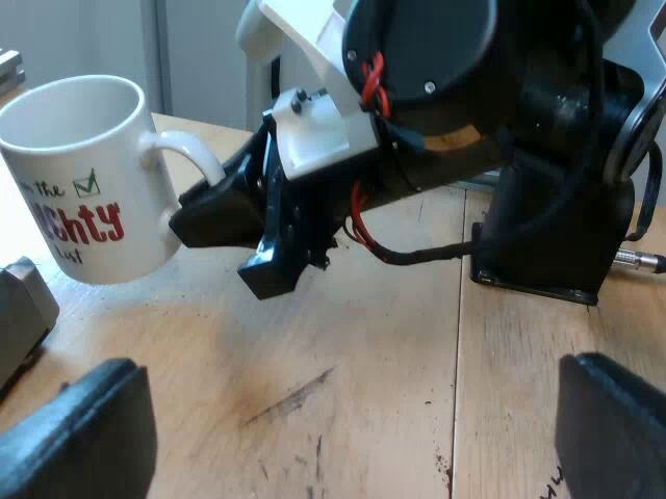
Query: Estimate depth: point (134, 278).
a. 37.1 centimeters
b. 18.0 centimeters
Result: a. 37.1 centimeters
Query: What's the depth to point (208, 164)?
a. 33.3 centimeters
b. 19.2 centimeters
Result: a. 33.3 centimeters
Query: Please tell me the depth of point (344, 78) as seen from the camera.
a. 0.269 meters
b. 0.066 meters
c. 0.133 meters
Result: a. 0.269 meters
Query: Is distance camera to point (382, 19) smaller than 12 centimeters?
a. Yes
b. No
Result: b. No
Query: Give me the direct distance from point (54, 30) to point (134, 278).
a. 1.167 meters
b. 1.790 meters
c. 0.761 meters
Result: a. 1.167 meters
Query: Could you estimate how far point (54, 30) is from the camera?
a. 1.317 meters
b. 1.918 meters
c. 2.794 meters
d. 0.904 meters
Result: a. 1.317 meters
